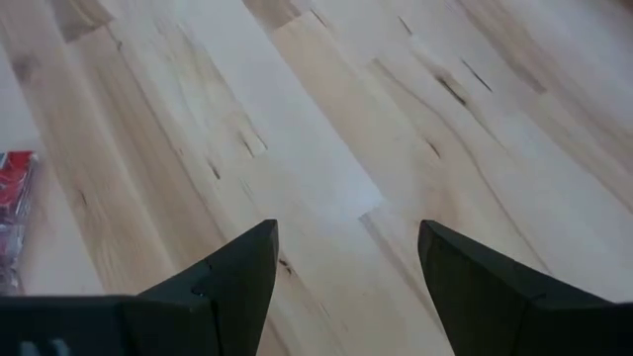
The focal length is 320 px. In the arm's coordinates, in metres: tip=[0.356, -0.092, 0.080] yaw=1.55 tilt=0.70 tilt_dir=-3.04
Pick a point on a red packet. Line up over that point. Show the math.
Red packet: pixel (16, 161)
Spot straight below the gripper: (350, 257)
Gap right in the picture ≈ -0.227 m
Gap up in the picture ≈ 0.064 m
Picture right, in the arm's axes = (cos(yaw), sin(yaw)) = (cos(1.55), sin(1.55)) = (0.021, 1.000)
Picture up, in the arm's axes = (-sin(yaw), cos(yaw)) = (-1.000, 0.021)
Move = gap right × picture right + gap up × picture up = -0.227 × (0.021, 1.000) + 0.064 × (-1.000, 0.021) = (-0.069, -0.226) m
Goal = tip + move = (0.356, -0.092) + (-0.069, -0.226) = (0.287, -0.318) m
Length of the move = √((-0.069)² + (-0.226)²) = 0.236 m
Lined up to begin with (within 0.02 m)? 0.236 ≥ 0.02, so no
